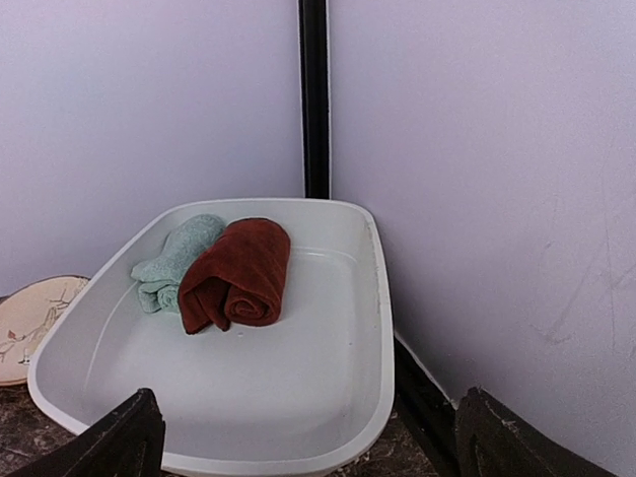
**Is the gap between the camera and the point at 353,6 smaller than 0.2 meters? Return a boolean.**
False

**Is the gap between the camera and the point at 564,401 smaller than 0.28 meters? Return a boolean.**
True

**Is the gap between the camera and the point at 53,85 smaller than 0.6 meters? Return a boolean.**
True

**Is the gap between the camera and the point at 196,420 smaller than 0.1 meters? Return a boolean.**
False

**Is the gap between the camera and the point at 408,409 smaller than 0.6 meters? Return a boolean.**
True

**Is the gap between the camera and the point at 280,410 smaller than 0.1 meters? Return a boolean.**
False

